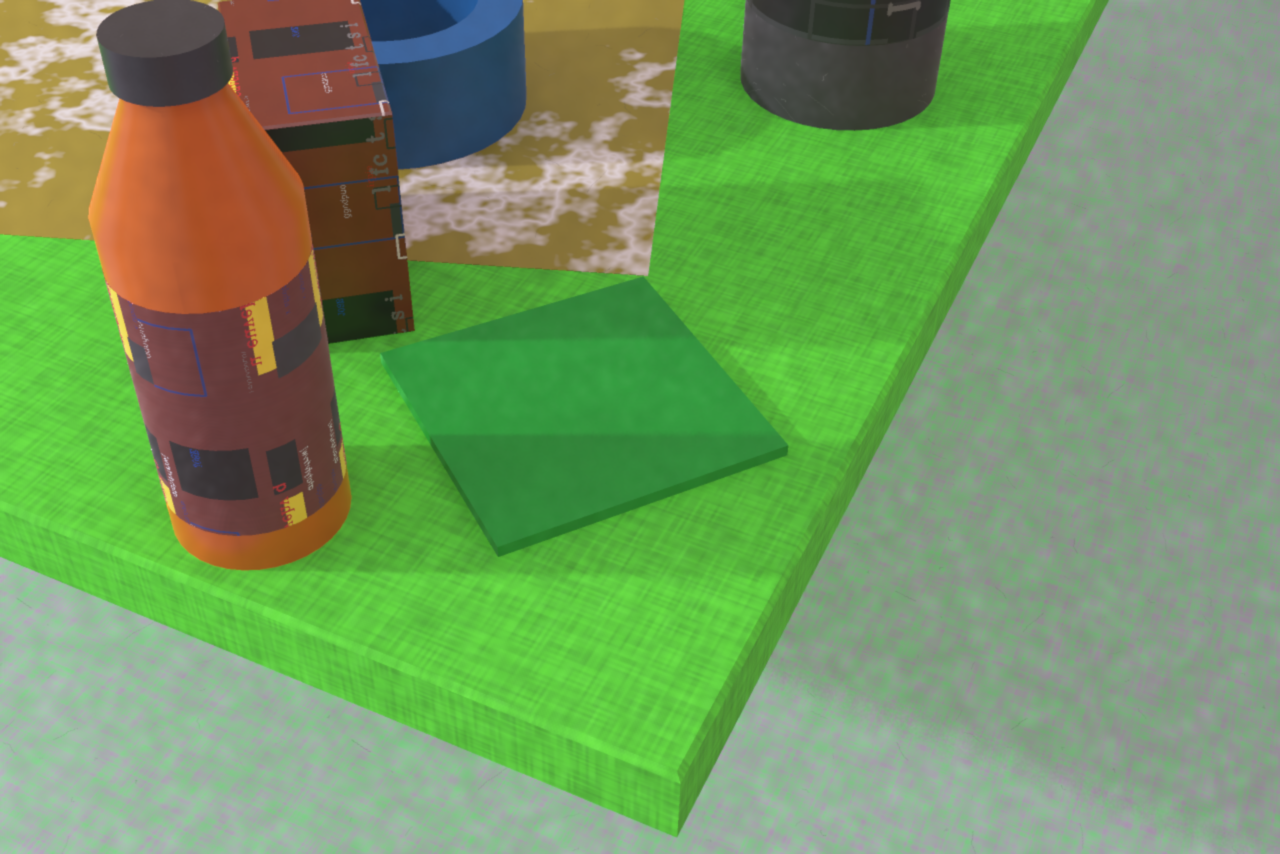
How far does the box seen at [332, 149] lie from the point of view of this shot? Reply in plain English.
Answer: Looking through the camera, the box seen at [332, 149] is about 47.7 cm away.
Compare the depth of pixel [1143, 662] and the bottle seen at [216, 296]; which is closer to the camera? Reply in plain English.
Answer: In the depth comparison of pixel [1143, 662] and the bottle seen at [216, 296], the closer one is the bottle seen at [216, 296].
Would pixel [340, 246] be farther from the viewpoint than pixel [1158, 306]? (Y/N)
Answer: N
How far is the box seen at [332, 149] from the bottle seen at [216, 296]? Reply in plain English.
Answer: The distance from the box seen at [332, 149] to the bottle seen at [216, 296] is 11.2 cm.
